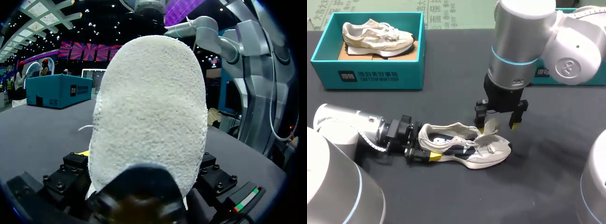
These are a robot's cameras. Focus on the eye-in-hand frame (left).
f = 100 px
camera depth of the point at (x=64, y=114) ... 25.3 centimetres
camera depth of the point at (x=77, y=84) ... 41.5 centimetres
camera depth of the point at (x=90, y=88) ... 59.3 centimetres
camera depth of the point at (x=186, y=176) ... 4.7 centimetres
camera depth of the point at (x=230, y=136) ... 26.8 centimetres
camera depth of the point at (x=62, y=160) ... 9.0 centimetres
